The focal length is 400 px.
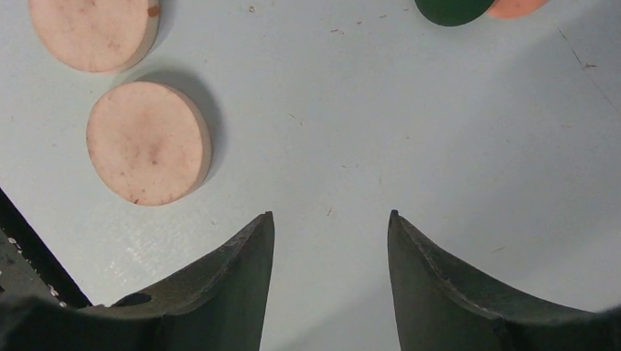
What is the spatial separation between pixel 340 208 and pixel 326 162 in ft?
0.111

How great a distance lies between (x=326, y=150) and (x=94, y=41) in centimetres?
17.2

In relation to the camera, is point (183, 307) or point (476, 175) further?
point (476, 175)

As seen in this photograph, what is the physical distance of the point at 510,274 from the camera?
257 mm

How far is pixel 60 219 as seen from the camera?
321 millimetres

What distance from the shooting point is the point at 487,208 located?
25.3 cm

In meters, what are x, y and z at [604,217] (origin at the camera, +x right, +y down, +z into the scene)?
(0.188, 0.027, 0.239)

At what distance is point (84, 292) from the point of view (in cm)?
32.9

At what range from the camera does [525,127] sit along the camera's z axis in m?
0.239

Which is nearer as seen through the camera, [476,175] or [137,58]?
[476,175]

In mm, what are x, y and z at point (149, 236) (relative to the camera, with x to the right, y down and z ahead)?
(-122, 46, 307)

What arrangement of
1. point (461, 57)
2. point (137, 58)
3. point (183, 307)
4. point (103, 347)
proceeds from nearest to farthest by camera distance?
point (103, 347) < point (183, 307) < point (461, 57) < point (137, 58)

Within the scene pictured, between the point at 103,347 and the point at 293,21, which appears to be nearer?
the point at 103,347

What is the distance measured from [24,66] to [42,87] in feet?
0.066

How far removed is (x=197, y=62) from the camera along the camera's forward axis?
0.275 metres

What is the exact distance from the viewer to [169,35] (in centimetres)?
27.5

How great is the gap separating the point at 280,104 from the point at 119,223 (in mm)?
158

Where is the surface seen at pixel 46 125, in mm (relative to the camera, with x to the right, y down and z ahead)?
(-199, -38, 308)

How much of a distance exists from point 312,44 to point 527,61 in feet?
0.440

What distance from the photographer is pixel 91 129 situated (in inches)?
11.20

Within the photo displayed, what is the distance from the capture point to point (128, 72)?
0.940 feet

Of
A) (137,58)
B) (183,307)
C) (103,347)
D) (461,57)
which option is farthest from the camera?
(137,58)

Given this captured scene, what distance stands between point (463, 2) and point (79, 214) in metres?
0.313
